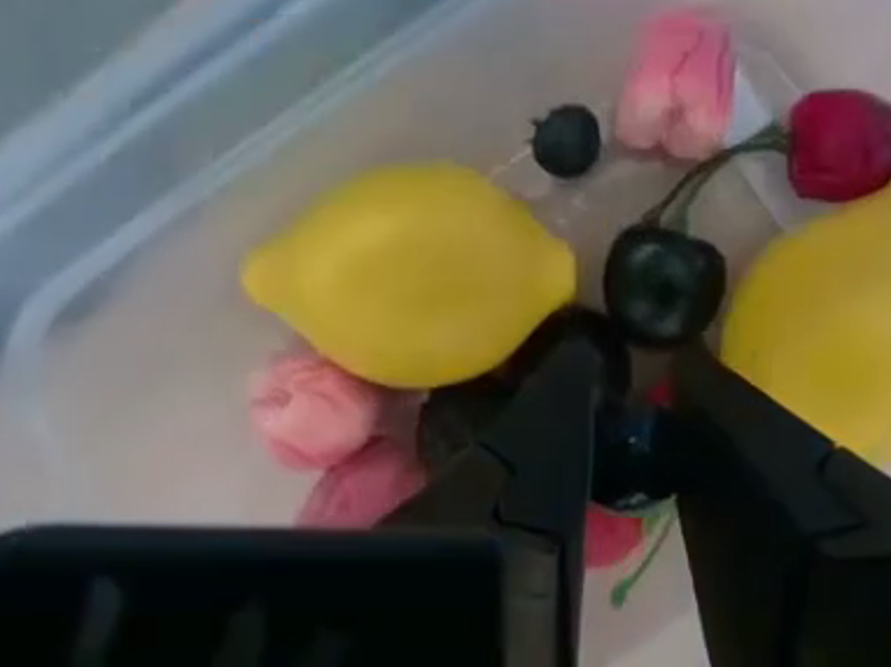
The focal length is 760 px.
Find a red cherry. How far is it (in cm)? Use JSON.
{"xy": [845, 143], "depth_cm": 14.8}
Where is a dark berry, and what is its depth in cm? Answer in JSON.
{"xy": [663, 283], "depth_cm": 15.3}
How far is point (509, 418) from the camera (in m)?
0.081
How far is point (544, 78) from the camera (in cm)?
18.0
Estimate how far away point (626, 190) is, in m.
0.175
